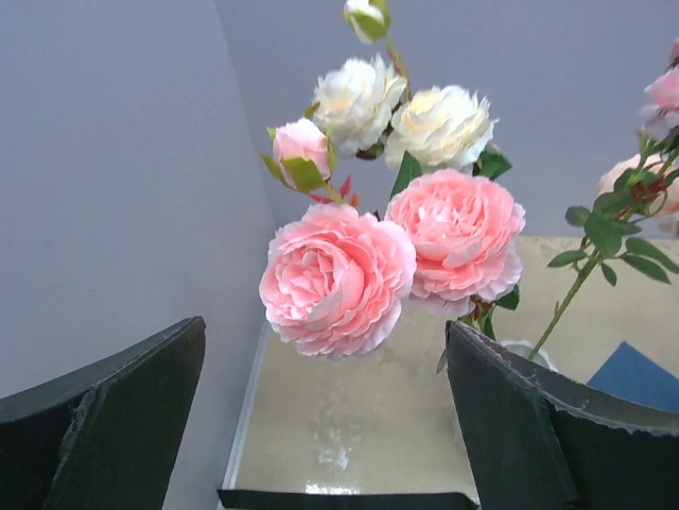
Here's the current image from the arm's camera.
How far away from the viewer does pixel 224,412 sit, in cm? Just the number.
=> 62
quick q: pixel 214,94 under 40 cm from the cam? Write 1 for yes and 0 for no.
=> 0
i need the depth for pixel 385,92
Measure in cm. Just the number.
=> 27
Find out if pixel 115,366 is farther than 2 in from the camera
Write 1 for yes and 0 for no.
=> 1
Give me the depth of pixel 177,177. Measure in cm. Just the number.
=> 49
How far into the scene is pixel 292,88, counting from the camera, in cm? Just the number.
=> 64
